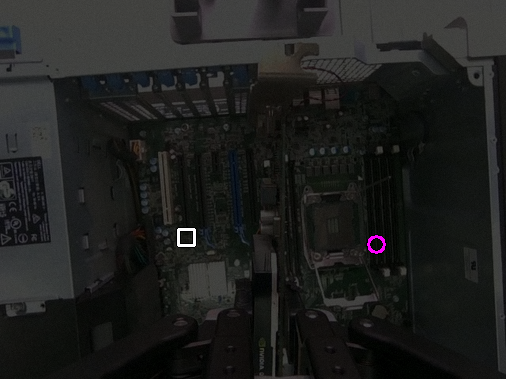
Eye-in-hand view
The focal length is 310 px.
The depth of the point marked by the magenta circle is 38.5 centimeters.
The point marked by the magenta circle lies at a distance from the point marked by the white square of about 23.5 centimeters.
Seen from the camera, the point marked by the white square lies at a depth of 37.8 centimeters.
